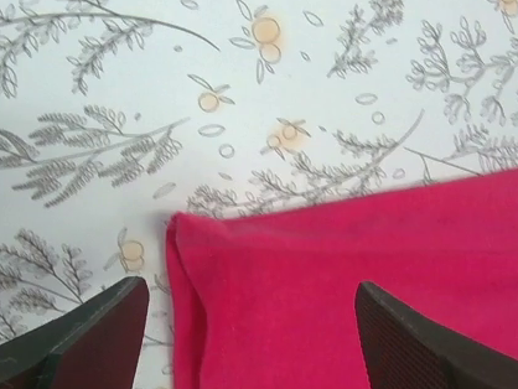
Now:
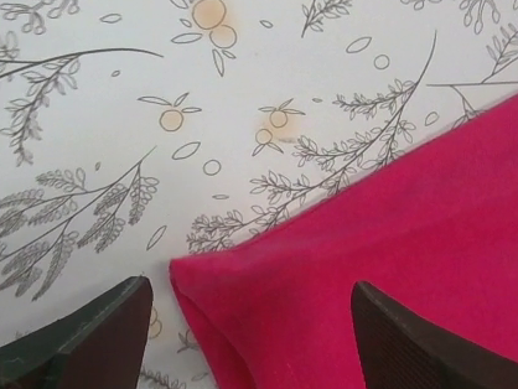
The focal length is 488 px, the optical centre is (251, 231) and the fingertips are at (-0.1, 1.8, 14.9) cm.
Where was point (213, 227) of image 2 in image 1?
[211, 198]
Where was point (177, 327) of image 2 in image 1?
[156, 269]
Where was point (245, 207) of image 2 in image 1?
[241, 191]
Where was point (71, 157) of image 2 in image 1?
[118, 101]
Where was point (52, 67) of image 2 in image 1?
[129, 24]
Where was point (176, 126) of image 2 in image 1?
[210, 108]
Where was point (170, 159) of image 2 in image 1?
[196, 132]
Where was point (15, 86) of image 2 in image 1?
[94, 27]
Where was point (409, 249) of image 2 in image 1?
[351, 267]
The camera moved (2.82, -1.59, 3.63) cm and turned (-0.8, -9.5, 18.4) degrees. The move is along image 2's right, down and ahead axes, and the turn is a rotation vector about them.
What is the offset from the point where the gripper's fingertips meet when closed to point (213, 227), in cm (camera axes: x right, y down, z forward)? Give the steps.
Same point in image 1: (211, 198)
Lens distortion: small
Corrected for the turn = (211, 198) rotated by (0.8, 9.5, -18.4) degrees = (281, 193)
Parallax in x = 281 - 213 = 68 px
Pixels from centre = 281 - 251 = 30 px
Depth = (focal length · move right - pixels from centre · move ahead) / parallax = (488 · 2.82 - 30 · 3.63) / 68 = (1376.16 - 108.9) / 68 = 1267.26 / 68 = 18.6 cm
Right of the camera = (x - centre x) · depth / focal length = (213 - 251) · 18.6 / 488 = -1.4 cm
Down from the camera = (y - centre y) · depth / focal length = (227 - 231) · 18.6 / 488 = -0.2 cm
From the fingertips = (right, down, depth) - fingertips = (-1.4, -0.2, 18.6) - (-0.1, 1.8, 14.9) = (-1.3, -2.0, 3.7) cm
Between the fingers? no
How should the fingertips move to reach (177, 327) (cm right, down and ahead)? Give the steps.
Same point in image 1: (156, 269)
Lens distortion: small
Corrected for the turn = (156, 269) rotated by (0.8, 9.5, -18.4) degrees = (252, 276)
Parallax in x = 252 - 177 = 75 px
Pixels from centre = 252 - 251 = 1 px
Depth = (focal length · move right - pixels from centre · move ahead) / parallax = (488 · 2.82 - 1 · 3.63) / 75 = (1376.16 - 3.63) / 75 = 1372.53 / 75 = 18.3 cm
Right of the camera = (x - centre x) · depth / focal length = (177 - 251) · 18.3 / 488 = -2.8 cm
Down from the camera = (y - centre y) · depth / focal length = (327 - 231) · 18.3 / 488 = 3.6 cm
From the fingertips = (right, down, depth) - fingertips = (-2.8, 3.6, 18.3) - (-0.1, 1.8, 14.9) = (-2.7, 1.8, 3.4) cm
Between the fingers? no
